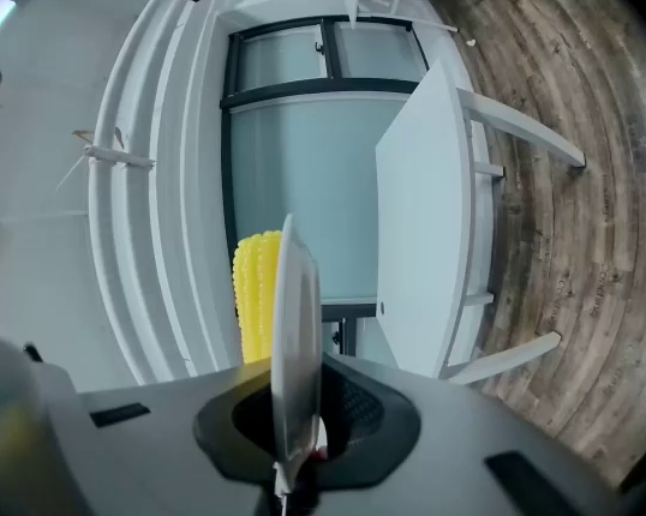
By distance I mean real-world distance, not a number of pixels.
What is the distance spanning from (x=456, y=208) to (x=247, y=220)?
1215 mm

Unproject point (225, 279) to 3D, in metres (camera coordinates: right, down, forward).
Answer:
(-0.670, 0.142, 1.135)

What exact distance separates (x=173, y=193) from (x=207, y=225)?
12.08 inches

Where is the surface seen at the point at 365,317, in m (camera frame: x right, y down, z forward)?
(0.320, 0.438, 1.295)

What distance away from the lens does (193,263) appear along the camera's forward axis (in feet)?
3.10

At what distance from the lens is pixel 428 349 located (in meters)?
0.42

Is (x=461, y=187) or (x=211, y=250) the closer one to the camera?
(x=461, y=187)

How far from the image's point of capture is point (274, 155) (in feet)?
3.72

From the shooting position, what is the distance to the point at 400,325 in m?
0.63

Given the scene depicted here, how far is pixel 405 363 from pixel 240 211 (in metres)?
1.30

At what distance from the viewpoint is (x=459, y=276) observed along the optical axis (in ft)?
1.06

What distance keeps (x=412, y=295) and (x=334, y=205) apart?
0.82m

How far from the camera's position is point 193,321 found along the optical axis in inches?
39.22

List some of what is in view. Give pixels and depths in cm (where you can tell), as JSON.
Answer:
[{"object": "plate", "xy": [295, 321]}, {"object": "corn", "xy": [251, 297], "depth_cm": 10.8}, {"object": "white tabletop", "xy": [425, 225], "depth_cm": 44.1}]

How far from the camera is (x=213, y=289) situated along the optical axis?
3.250 ft

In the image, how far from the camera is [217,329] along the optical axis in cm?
101.0

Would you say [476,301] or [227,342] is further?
[227,342]
